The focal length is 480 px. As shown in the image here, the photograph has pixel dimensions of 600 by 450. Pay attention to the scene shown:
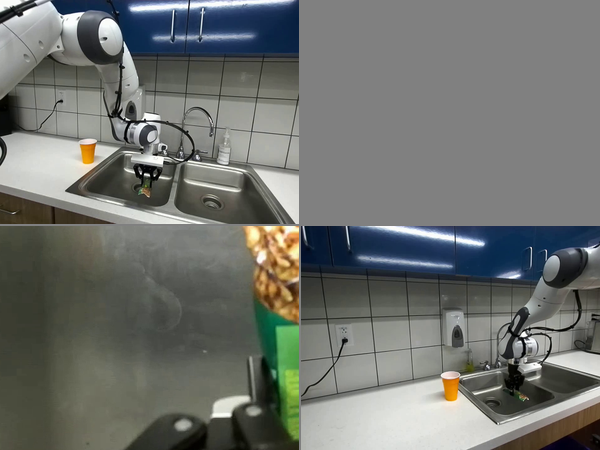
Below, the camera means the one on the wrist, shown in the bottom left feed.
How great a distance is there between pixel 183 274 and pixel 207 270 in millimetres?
13

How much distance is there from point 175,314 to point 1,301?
0.287 ft

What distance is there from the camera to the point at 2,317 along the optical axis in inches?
10.31

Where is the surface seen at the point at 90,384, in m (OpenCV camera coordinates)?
(-0.031, 0.025, 0.271)

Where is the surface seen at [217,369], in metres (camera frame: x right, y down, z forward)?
(0.037, 0.017, 0.260)

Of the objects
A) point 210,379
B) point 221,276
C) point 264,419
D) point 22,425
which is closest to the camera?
point 264,419

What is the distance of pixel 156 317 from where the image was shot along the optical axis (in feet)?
0.829

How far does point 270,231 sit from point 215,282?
0.109 meters

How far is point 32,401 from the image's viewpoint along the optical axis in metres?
0.278

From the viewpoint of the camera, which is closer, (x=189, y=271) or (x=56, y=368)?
(x=189, y=271)

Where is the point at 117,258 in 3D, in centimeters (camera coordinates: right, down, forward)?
(-1.5, -4.0, 24.4)

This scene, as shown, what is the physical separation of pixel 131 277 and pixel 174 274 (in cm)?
2.2

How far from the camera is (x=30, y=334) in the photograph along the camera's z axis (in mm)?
264

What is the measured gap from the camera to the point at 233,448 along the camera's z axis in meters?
0.118

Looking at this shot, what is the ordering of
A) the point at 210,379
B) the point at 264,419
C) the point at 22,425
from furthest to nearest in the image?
the point at 22,425 → the point at 210,379 → the point at 264,419

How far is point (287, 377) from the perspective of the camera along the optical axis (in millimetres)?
140

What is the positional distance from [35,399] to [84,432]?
0.107 ft

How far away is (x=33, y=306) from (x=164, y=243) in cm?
7.6

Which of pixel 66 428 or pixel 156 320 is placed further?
pixel 66 428

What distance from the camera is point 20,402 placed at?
280 mm

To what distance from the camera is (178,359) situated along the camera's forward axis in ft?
0.853

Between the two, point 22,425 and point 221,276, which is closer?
point 221,276

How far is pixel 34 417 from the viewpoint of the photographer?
0.282m
